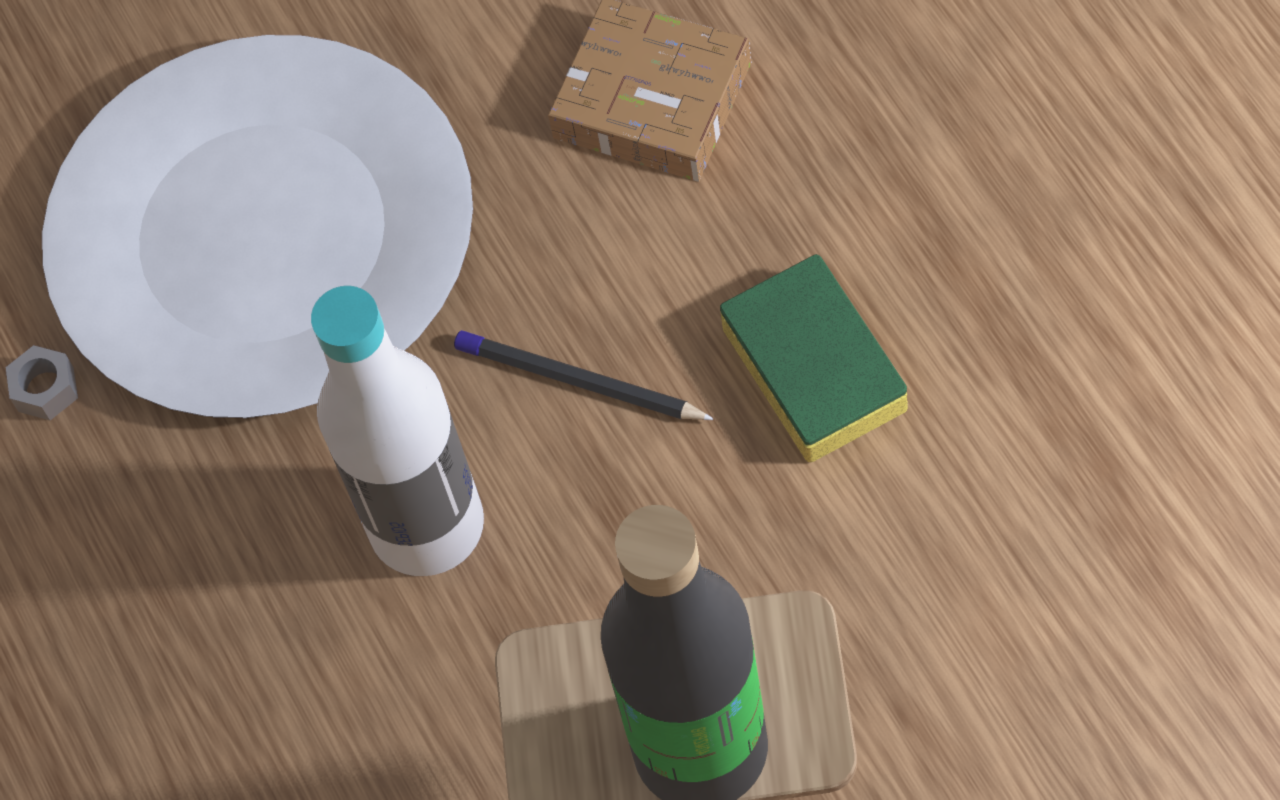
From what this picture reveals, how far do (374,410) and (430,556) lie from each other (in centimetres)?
14.8

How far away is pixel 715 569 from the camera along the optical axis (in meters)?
1.49

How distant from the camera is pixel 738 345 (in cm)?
152.3

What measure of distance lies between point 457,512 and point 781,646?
0.21 meters

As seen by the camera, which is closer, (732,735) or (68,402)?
(732,735)

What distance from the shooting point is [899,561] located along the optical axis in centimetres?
148.0

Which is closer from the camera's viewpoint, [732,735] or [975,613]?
[732,735]

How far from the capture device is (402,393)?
1356mm

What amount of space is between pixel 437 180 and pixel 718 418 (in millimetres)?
205

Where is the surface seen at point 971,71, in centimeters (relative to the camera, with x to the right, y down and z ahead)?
(17.9, -17.7, 159.9)

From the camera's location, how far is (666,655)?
3.762ft

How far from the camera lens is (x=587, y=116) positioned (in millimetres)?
1579

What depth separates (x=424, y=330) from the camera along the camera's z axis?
156.1cm

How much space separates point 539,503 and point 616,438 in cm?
5.3

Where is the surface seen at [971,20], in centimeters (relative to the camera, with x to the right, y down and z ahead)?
(18.1, -20.7, 161.3)

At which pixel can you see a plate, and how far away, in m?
(252,220), 1.595 m

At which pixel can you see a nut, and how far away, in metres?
[35,367], 1.563 metres

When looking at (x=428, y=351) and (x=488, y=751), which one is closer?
(x=488, y=751)

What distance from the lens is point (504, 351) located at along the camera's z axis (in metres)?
1.54
